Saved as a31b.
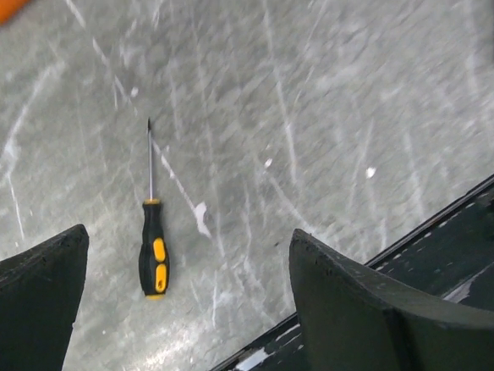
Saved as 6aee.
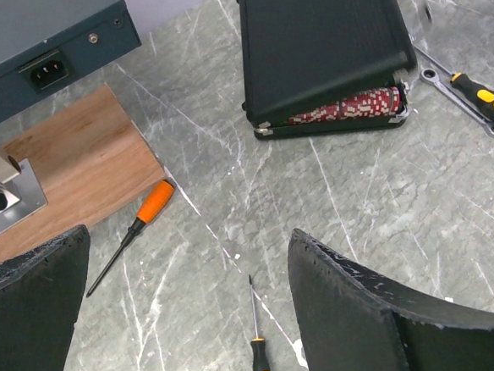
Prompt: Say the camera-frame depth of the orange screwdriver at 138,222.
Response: The orange screwdriver at 138,222 appears at a camera distance of 483 millimetres.

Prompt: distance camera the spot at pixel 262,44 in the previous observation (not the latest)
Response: The camera is separated from the spot at pixel 262,44 in the previous observation (not the latest) by 368 millimetres.

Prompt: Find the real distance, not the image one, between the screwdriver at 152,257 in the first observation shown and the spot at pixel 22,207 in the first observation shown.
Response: The actual distance between the screwdriver at 152,257 in the first observation shown and the spot at pixel 22,207 in the first observation shown is close to 124 millimetres.

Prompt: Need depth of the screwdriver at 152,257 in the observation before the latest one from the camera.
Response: The screwdriver at 152,257 in the observation before the latest one sits 300 millimetres from the camera.

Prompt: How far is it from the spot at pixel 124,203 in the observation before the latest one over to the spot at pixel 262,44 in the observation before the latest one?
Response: In the real scene, the spot at pixel 124,203 in the observation before the latest one and the spot at pixel 262,44 in the observation before the latest one are separated by 206 millimetres, point to point.

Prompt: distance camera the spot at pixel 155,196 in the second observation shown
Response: From where the picture was taken, the spot at pixel 155,196 in the second observation shown is about 491 millimetres away.

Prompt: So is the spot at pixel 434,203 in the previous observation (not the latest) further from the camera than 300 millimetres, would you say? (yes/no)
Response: yes

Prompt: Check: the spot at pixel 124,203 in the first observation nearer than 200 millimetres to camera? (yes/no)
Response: no

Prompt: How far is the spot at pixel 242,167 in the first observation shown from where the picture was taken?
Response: The z-distance from the camera to the spot at pixel 242,167 in the first observation shown is 351 millimetres.

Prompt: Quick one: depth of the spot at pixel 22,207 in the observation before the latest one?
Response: The distance between the lens and the spot at pixel 22,207 in the observation before the latest one is 298 millimetres.

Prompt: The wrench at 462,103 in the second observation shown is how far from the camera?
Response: Measured from the camera, the wrench at 462,103 in the second observation shown is 549 millimetres away.

